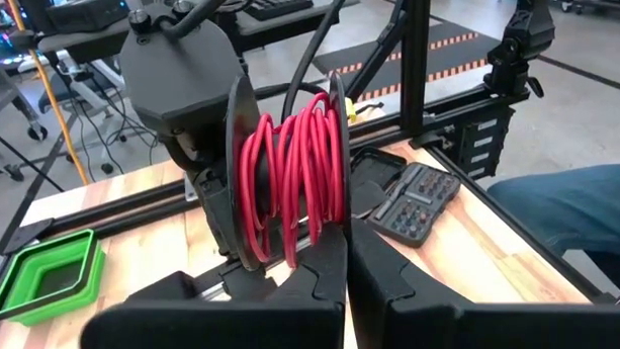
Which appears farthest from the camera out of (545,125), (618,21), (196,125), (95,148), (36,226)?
(618,21)

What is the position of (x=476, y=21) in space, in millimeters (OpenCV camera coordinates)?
(1688, -1543, 3267)

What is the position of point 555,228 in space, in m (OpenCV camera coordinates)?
(0.434, 0.095, 0.561)

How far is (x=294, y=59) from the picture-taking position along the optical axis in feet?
10.568

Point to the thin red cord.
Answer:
(293, 167)

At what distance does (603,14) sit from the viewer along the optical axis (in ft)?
9.472

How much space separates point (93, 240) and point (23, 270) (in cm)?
10.7

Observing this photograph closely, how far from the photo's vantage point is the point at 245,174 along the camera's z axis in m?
0.110

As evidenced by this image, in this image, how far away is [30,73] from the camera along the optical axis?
3050 mm

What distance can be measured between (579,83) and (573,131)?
0.600 meters

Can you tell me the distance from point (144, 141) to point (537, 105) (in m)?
2.637

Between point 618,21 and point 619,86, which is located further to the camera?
point 618,21

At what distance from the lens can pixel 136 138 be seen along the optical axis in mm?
2435

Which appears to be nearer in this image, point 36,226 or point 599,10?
point 36,226

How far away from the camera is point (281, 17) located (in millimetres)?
886

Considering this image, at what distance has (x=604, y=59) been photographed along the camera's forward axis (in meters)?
2.287

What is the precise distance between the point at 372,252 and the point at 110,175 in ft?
7.856

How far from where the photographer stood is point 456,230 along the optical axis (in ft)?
1.553
